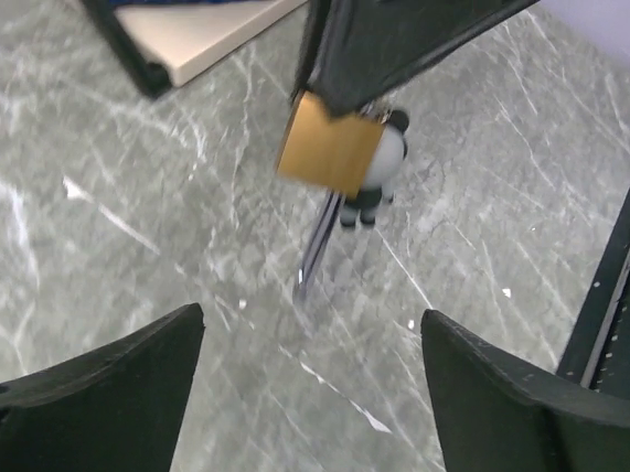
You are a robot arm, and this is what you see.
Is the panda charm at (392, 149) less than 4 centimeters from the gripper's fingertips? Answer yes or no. no
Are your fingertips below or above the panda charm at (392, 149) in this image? below
